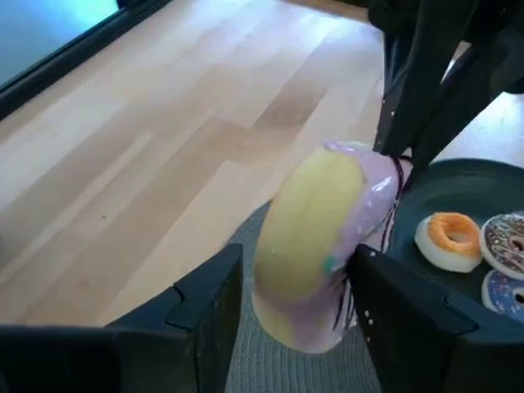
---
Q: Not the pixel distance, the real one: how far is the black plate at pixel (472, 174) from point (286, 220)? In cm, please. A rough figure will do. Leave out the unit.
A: 28
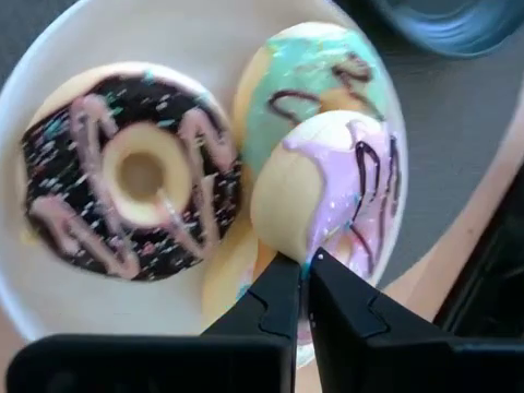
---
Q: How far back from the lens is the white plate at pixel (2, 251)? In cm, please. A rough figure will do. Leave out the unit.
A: 11
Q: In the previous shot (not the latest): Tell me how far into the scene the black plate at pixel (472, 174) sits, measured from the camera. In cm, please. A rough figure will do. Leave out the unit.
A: 31
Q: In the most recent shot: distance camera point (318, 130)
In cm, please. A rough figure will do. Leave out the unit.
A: 11
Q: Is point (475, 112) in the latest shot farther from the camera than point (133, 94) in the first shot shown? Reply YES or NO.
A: NO.
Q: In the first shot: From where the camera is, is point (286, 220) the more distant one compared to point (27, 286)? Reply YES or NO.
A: NO.
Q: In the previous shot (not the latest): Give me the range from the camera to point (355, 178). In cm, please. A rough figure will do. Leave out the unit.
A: 10
